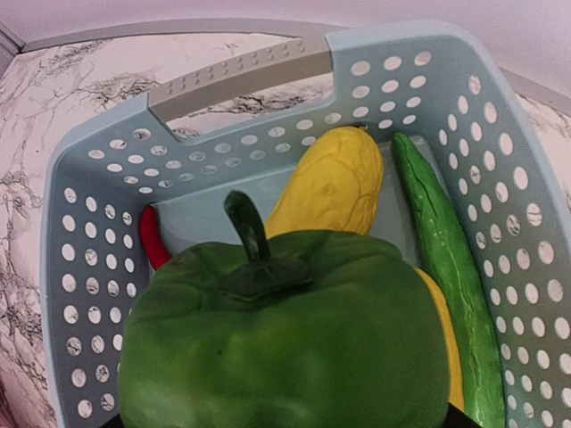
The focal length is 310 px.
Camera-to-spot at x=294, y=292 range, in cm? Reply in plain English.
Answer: From where the picture was taken, the spot at x=294, y=292 is about 6.5cm away.
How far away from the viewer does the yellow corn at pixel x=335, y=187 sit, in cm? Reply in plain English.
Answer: From the lens, the yellow corn at pixel x=335, y=187 is about 12.5cm away.
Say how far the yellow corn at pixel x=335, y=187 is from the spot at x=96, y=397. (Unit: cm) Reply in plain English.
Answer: The real-world distance between the yellow corn at pixel x=335, y=187 and the spot at x=96, y=397 is approximately 14.7cm.
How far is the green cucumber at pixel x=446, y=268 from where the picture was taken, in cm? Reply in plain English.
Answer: Measured from the camera, the green cucumber at pixel x=446, y=268 is 13.2cm away.
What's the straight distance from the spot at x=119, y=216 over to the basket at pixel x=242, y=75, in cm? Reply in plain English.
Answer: The estimated distance from the basket at pixel x=242, y=75 to the spot at x=119, y=216 is 11.4cm.
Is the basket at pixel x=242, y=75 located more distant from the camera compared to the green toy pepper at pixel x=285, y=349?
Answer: Yes.
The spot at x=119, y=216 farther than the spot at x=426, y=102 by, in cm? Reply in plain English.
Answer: The camera's distance to the spot at x=119, y=216 is greater than its distance to the spot at x=426, y=102 by 2.6cm.
